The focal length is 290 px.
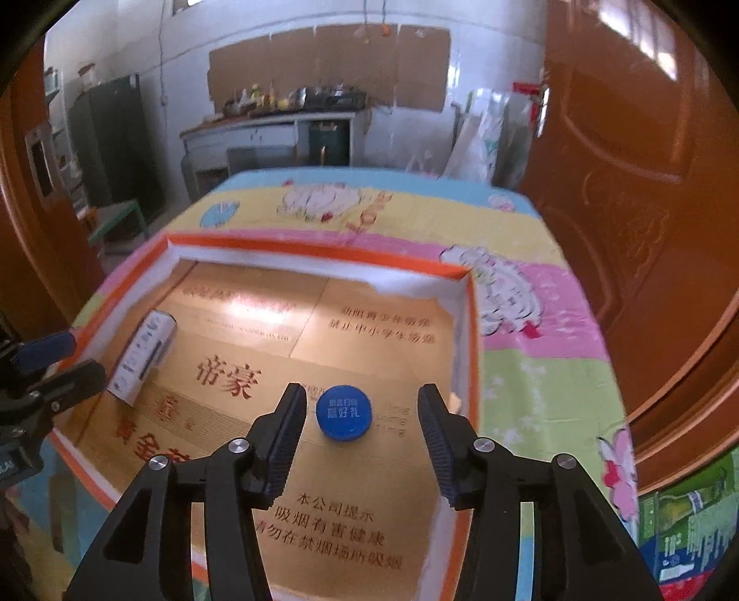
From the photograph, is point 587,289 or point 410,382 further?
point 587,289

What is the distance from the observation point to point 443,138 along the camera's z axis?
1.63 meters

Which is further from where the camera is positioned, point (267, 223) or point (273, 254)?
point (267, 223)

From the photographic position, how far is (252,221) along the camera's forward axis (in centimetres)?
31.7

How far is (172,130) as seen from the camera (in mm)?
1721

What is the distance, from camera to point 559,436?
143 millimetres

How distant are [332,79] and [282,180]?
1.75 m

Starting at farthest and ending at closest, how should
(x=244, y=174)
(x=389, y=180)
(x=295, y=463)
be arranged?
1. (x=244, y=174)
2. (x=389, y=180)
3. (x=295, y=463)

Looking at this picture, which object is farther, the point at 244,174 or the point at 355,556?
the point at 244,174

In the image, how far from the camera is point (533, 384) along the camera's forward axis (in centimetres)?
17.2

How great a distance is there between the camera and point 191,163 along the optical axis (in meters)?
1.52

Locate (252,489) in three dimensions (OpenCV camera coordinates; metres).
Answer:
(-0.030, 0.047, 0.063)

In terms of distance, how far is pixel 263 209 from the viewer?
1.109 feet

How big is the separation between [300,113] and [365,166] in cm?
70.2

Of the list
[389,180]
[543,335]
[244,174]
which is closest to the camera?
[543,335]

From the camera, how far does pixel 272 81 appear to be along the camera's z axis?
57.49 inches

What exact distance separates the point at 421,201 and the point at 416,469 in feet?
1.07

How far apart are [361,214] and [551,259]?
9.22 inches

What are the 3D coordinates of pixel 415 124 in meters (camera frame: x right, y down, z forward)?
(0.345, -1.304, 1.592)

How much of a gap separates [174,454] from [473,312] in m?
0.21

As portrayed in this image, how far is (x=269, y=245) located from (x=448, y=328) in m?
0.16

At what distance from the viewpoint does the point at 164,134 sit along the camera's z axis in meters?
1.74

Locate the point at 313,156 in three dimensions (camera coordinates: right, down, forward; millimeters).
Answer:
(-310, -978, 1528)
